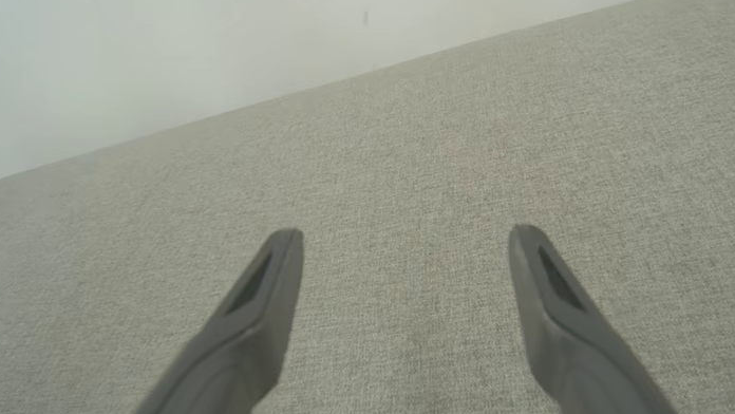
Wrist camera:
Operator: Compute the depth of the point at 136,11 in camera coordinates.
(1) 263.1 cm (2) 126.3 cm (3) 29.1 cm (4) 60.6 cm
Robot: 4
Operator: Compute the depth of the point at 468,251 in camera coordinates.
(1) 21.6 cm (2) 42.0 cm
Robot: 1
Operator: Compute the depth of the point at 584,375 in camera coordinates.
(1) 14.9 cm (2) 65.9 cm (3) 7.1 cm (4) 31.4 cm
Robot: 3
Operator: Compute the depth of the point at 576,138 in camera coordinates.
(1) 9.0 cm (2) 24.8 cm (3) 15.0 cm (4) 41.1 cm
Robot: 2
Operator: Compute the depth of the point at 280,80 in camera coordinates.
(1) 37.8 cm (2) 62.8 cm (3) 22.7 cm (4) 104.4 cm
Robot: 2
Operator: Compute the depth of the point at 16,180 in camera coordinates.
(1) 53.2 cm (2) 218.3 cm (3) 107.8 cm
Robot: 1
